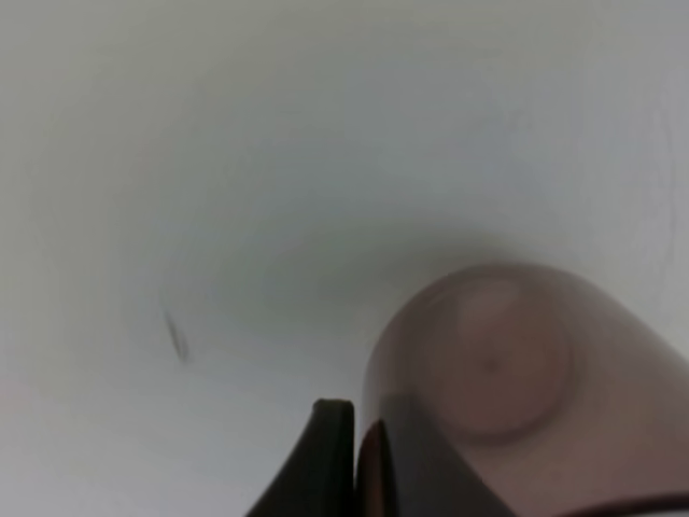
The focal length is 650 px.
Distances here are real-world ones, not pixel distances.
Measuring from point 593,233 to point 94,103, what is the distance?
0.113 meters

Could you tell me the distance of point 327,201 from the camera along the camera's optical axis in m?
0.145

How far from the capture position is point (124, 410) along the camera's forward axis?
0.500 feet

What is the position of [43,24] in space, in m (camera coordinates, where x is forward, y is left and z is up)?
(0.134, 0.062, 0.049)

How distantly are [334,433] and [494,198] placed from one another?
69mm

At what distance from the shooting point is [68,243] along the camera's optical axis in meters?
0.144

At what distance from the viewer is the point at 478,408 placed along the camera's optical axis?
15.2 cm

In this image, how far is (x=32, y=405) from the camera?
0.495 feet

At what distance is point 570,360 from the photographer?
15.2cm

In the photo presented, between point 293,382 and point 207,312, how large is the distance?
2.6cm

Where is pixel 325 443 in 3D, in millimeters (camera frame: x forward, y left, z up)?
(100, 4, -28)

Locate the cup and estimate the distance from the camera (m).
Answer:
(506, 378), 0.151 m

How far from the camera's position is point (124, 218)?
0.470 ft

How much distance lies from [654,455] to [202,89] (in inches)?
5.22

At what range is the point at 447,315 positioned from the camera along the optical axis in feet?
0.484
